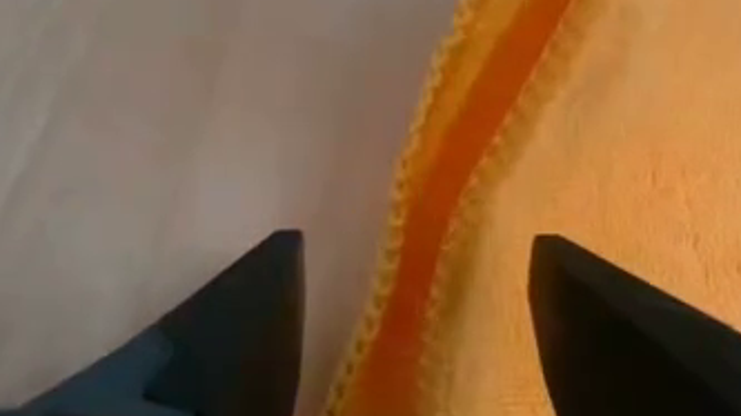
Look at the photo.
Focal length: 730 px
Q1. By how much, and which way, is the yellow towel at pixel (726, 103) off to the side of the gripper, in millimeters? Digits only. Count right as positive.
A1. 79

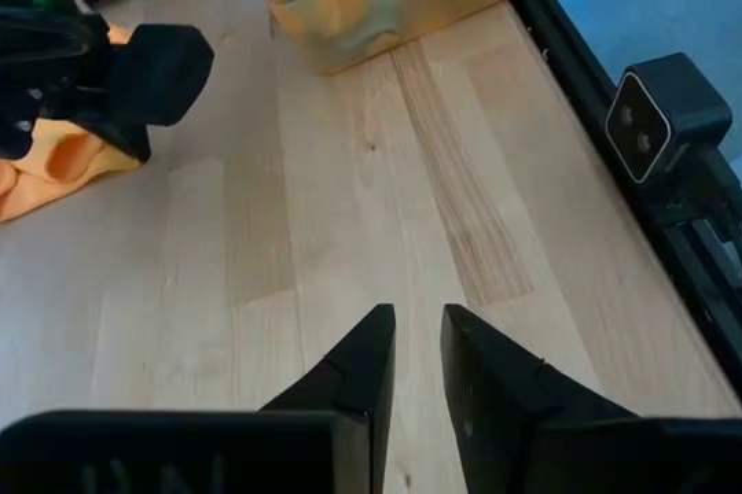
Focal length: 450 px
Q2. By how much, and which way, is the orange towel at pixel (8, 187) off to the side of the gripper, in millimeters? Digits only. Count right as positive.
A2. -332

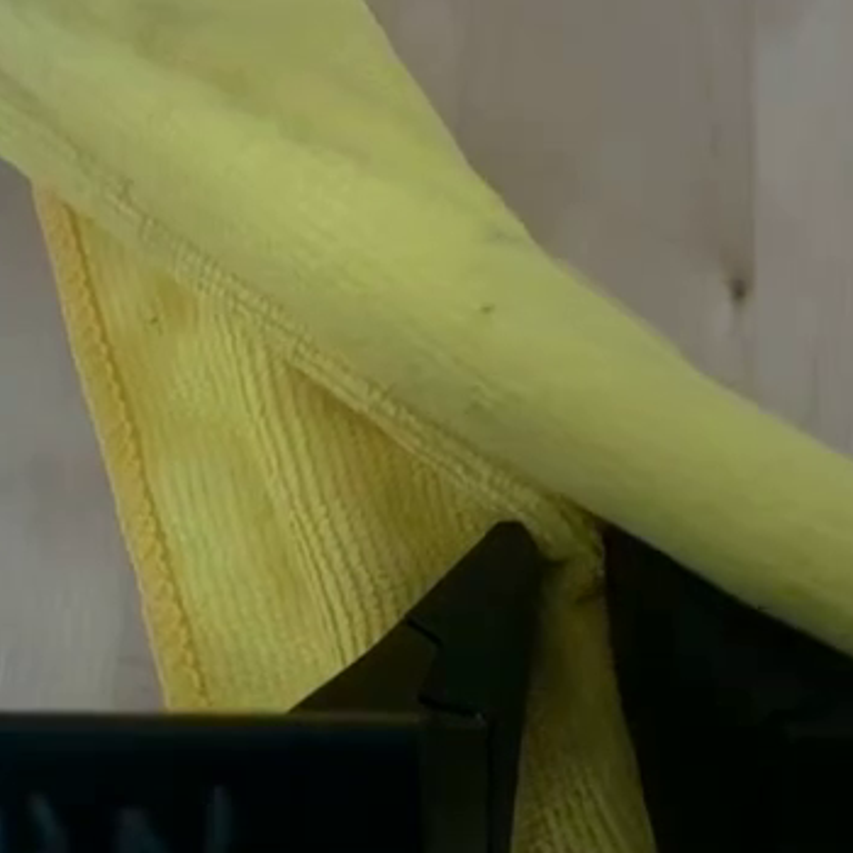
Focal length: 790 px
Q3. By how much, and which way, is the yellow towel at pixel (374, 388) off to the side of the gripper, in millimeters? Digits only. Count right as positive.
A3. -26

